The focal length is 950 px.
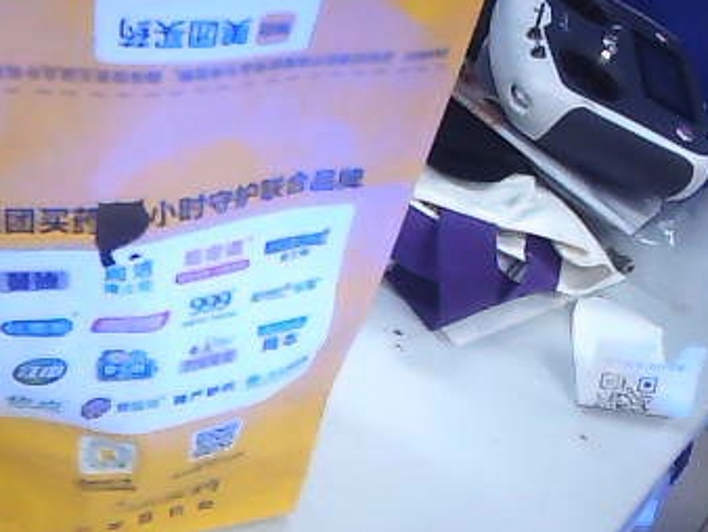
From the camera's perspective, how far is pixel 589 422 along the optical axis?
20.80 inches

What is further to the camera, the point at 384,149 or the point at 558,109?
the point at 558,109

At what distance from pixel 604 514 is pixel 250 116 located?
327 mm

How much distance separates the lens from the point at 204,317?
0.957ft

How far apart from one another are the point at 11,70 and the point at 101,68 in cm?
2.0

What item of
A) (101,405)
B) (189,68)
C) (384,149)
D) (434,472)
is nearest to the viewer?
(189,68)

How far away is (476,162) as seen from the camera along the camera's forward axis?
0.615m

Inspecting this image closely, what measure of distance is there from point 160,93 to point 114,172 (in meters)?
0.026

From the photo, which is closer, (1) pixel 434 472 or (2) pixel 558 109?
(1) pixel 434 472

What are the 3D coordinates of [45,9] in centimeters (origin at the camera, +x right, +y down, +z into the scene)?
(-6.6, -5.5, 20.0)

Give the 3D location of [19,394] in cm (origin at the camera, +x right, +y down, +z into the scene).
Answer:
(-10.6, 4.1, 29.5)

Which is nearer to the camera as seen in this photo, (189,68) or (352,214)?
(189,68)

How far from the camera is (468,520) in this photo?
18.09 inches

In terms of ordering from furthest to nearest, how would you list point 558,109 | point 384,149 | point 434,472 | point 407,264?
point 558,109 > point 407,264 > point 434,472 > point 384,149

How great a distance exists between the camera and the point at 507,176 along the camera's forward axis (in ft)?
2.027

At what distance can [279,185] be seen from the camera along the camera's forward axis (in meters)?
0.267

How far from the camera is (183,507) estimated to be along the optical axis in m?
0.382

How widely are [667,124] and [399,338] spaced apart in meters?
0.238

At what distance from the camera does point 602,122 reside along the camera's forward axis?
612 mm

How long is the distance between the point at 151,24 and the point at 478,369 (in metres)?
0.363

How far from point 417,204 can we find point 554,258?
0.296 feet

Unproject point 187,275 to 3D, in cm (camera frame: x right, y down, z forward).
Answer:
(-4.9, 0.3, 27.5)

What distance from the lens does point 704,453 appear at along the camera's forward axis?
1.621 m
